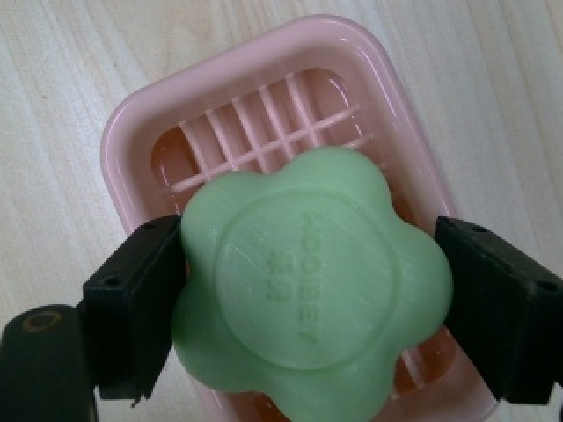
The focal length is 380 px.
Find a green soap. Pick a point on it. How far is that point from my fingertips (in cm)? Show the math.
Where the fingertips would meet: pixel (300, 233), depth ≈ 11.2 cm
Green soap: pixel (319, 291), depth ≈ 7.2 cm
Ahead = object depth − fingertip depth = 7.2 − 11.2 = -4.0 cm
Right of the fingertips ≈ 0.0 cm
Down from the fingertips ≈ 0.8 cm
Straight-line distance = √(ahead² + right² + down²) = √((-4.0)² + 0.0² + 0.8²) = 4.1 cm
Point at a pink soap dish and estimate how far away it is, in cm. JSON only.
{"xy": [294, 92], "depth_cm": 12.0}
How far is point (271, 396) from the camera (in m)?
0.07
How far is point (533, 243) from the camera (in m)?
0.13
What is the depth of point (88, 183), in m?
0.14
